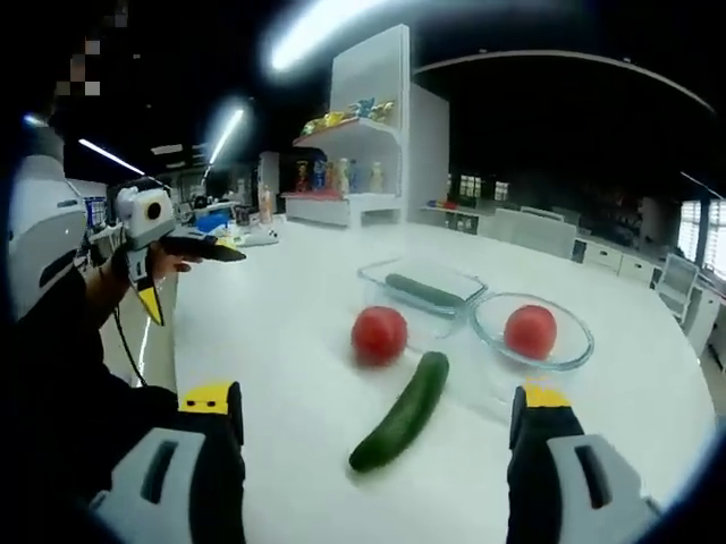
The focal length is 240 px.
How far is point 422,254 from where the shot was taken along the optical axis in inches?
29.37

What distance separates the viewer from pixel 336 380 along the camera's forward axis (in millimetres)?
245

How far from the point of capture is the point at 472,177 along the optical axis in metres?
3.494

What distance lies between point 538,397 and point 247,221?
1385mm

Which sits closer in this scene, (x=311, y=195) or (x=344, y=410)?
(x=344, y=410)

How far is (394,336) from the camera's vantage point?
26.2 centimetres

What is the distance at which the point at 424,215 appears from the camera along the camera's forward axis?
10.048ft

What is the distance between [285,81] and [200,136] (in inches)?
110.85

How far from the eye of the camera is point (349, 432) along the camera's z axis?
7.10 inches

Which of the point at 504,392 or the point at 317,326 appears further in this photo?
the point at 317,326

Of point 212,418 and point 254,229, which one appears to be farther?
point 254,229

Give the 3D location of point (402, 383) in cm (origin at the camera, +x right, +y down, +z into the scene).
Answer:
(3.1, 12.3, 24.4)

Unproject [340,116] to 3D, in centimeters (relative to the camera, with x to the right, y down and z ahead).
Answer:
(-18.6, -86.9, 109.8)

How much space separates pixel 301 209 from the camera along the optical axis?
1.369 m

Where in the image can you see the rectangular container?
(424, 291)

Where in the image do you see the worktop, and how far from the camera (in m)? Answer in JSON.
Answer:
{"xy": [285, 340], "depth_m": 0.308}

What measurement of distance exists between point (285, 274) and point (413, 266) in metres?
0.302

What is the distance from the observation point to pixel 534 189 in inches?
112.05

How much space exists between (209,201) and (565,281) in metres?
7.070
